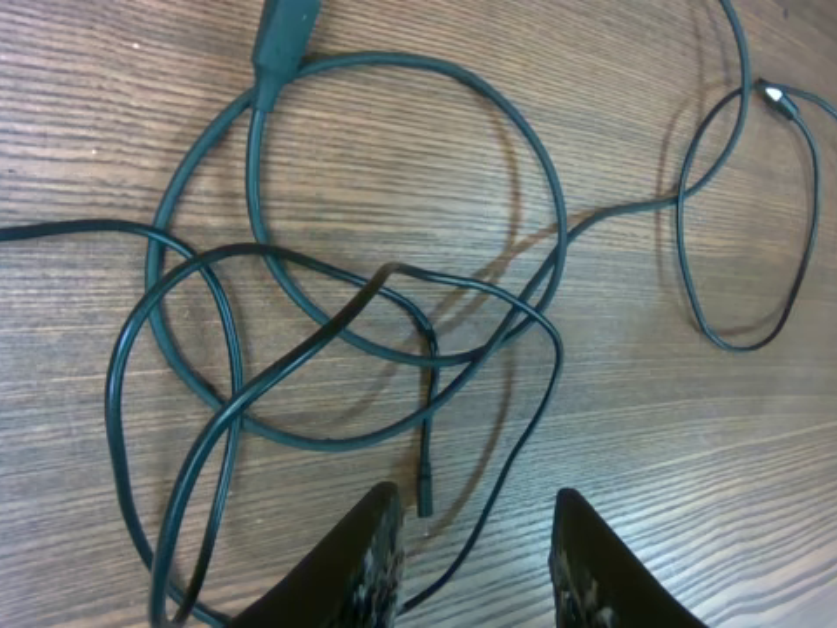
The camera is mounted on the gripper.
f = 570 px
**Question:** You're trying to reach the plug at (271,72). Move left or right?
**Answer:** left

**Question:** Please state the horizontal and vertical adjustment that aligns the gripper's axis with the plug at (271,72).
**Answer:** left by 6.3 centimetres / up by 6.4 centimetres

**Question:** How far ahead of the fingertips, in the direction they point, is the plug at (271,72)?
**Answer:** 11.3 centimetres

